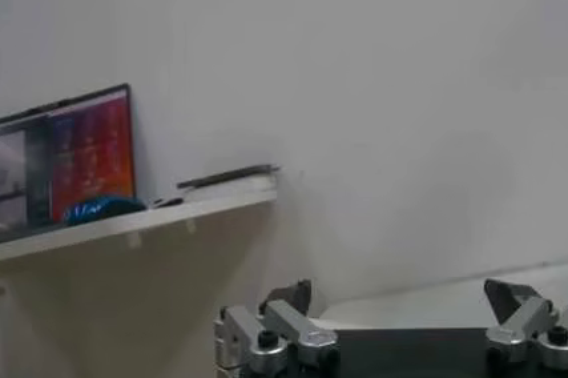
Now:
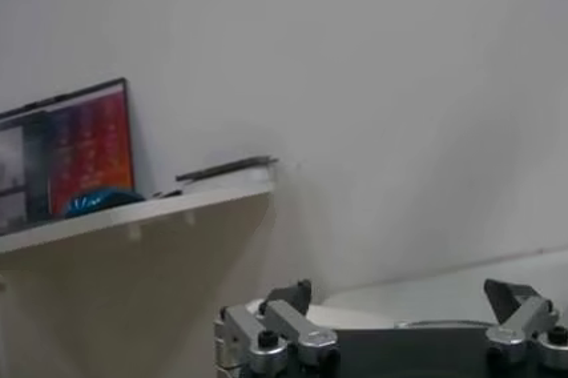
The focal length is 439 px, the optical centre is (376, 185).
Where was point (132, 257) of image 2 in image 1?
[132, 263]
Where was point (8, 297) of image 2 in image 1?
[7, 300]
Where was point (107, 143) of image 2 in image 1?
[109, 148]
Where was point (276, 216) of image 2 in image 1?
[277, 224]
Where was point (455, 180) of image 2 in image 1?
[457, 191]
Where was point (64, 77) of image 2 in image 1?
[67, 82]
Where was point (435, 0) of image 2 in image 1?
[439, 11]
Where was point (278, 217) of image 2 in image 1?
[279, 225]
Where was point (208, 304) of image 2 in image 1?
[208, 310]
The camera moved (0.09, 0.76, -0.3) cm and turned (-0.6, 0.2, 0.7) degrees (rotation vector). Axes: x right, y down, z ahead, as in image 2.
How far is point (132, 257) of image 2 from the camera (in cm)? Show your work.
Same point in image 1: (132, 263)
Lens distortion: small
Without the rotation = (132, 263) rotated by (0.6, -0.2, -0.7) degrees = (131, 261)
Parallax in y = 261 − 257 = 4 px, too small to triangulate
Estimated depth ≈ 84.3 cm
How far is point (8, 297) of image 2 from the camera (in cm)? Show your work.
Same point in image 1: (7, 300)
Lens distortion: small
Without the rotation = (7, 300) rotated by (0.6, -0.2, -0.7) degrees = (7, 300)
Parallax in y = 300 − 297 = 3 px, too small to triangulate
Estimated depth ≈ 91.5 cm
